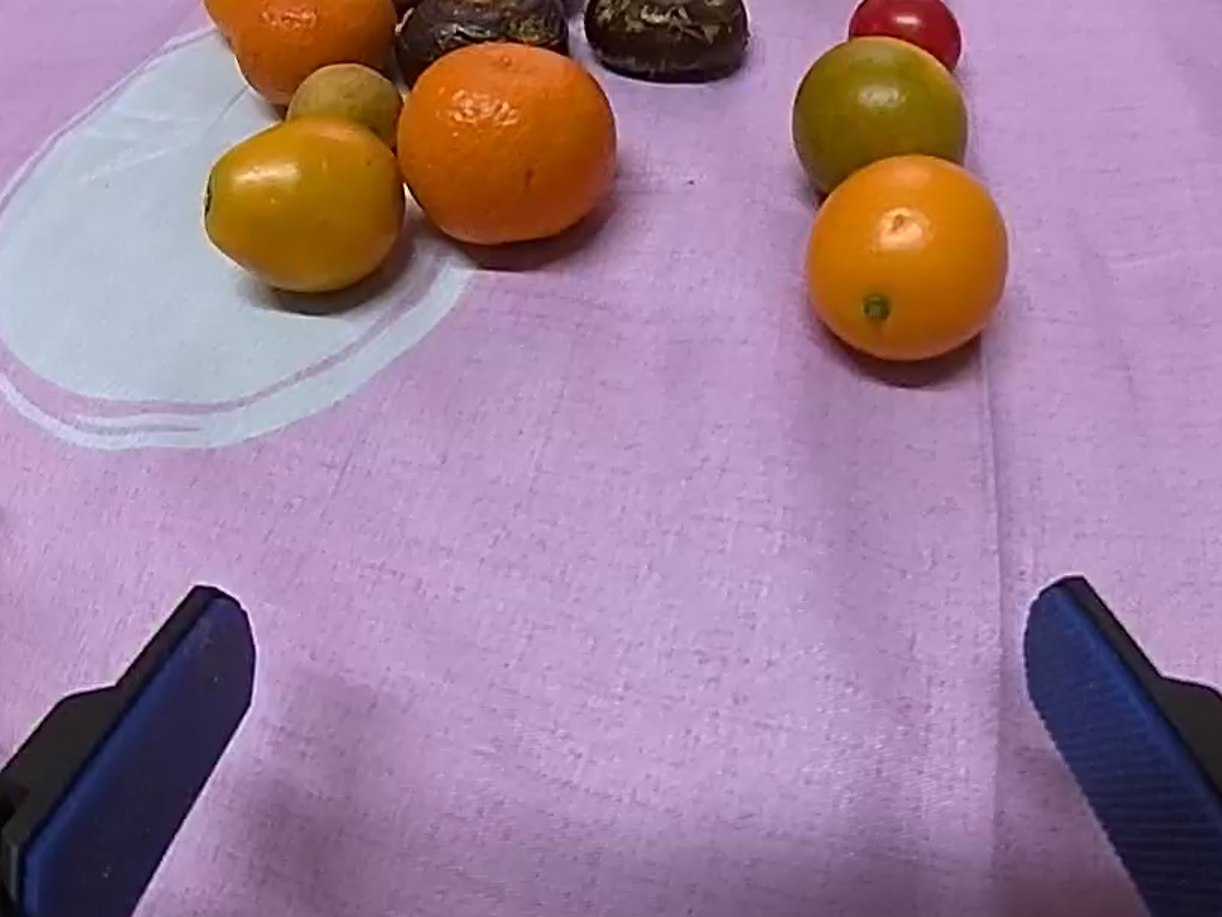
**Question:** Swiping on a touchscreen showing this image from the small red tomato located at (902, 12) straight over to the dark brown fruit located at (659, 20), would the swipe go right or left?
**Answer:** Left.

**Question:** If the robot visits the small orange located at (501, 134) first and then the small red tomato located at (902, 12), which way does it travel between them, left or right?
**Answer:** Right.

